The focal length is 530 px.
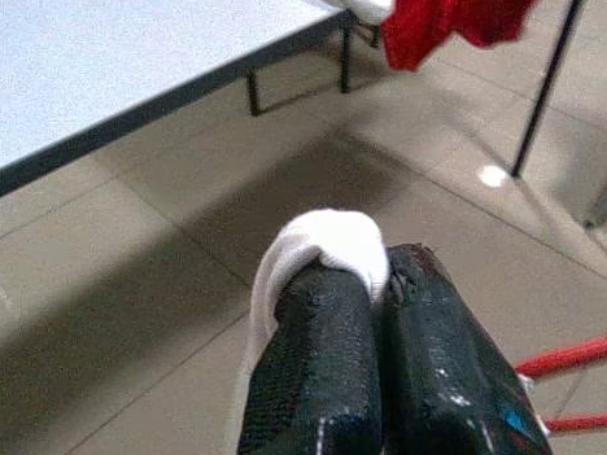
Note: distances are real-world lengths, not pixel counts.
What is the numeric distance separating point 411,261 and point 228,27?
32.8 cm

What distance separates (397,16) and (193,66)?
0.219 meters

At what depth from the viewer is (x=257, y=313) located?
96mm

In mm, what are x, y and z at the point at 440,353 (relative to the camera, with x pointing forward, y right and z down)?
(63, 16, 15)

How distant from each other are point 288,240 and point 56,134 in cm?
24.5

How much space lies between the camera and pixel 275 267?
85 millimetres

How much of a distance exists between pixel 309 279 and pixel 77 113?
265 millimetres

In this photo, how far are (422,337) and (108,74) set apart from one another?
0.312 m

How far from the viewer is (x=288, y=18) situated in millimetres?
379

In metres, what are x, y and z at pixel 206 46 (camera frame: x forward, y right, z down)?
(0.351, -0.064, -0.119)

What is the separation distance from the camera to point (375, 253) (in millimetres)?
81

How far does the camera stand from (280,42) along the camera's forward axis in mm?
367

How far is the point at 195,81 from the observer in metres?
0.328

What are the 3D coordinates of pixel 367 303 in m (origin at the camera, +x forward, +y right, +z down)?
(0.074, 0.009, 0.011)

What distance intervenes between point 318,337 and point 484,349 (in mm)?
21

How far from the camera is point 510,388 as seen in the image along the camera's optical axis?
0.063 meters

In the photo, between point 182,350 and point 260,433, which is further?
point 182,350

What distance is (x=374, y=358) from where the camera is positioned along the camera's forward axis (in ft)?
0.215

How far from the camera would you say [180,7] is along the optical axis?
0.391m
